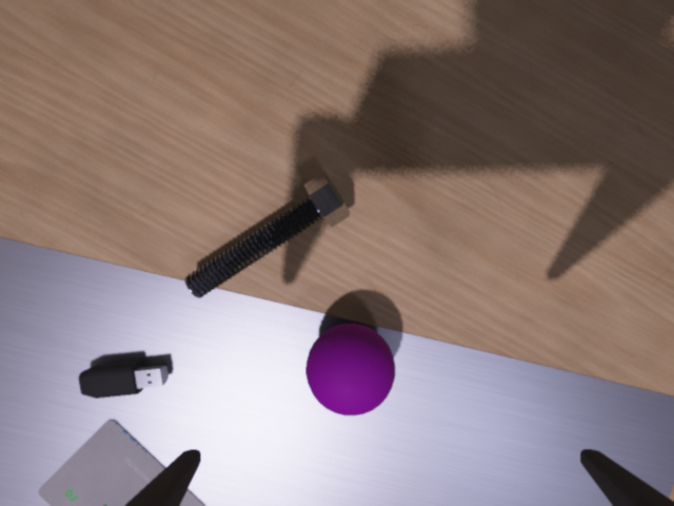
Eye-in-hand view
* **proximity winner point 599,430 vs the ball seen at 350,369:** The ball seen at 350,369.
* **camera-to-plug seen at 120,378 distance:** 20.7 cm.
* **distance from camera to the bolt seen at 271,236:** 19.6 cm.
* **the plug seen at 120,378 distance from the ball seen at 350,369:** 10.6 cm.
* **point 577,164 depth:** 20.4 cm.
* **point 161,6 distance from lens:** 20.0 cm.
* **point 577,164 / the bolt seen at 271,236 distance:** 13.7 cm.
